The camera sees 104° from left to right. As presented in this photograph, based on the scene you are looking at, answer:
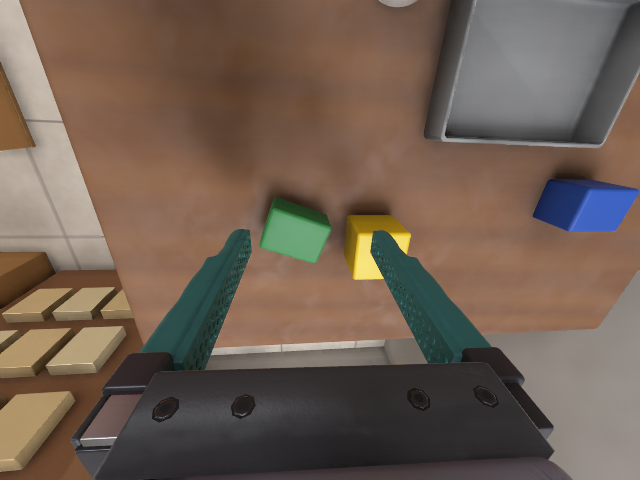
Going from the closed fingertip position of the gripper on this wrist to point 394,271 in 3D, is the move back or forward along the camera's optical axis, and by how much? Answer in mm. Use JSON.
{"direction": "back", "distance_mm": 40}

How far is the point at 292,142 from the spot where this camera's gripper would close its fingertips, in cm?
9.0

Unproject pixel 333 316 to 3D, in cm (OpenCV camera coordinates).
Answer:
(1.6, 8.9, 28.9)

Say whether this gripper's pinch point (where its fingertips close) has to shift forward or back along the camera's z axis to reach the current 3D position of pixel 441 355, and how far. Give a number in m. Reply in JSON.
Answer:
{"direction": "back", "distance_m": 0.084}

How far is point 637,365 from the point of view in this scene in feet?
1.261

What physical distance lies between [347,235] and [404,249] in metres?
0.053

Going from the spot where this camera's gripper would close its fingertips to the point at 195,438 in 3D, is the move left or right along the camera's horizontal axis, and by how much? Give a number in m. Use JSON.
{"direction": "left", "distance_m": 0.017}

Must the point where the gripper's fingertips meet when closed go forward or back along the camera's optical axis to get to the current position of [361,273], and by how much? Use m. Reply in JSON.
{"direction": "forward", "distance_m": 0.044}

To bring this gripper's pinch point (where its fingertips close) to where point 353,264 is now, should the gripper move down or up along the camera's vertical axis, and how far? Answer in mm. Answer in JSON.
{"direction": "down", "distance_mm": 20}

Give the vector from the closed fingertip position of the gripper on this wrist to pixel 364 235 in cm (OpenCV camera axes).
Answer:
(4.0, -0.4, 2.8)

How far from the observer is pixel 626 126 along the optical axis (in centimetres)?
22.6

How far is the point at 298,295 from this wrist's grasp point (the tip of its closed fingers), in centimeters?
12.0

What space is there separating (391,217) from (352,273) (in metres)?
0.065

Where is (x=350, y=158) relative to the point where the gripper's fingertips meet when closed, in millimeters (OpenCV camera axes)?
(31, -71, 45)

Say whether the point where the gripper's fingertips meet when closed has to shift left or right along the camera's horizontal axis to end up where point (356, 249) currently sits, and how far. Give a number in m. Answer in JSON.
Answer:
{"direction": "right", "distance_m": 0.035}

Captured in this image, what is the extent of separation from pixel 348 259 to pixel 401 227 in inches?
2.16

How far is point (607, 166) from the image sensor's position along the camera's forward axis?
9.50 inches

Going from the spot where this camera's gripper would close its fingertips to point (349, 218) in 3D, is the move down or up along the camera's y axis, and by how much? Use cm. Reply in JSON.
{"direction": "up", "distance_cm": 2.0}

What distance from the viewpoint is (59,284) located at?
3.164 feet

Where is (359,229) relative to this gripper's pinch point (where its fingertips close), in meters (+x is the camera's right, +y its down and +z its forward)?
(0.037, -0.009, 0.034)
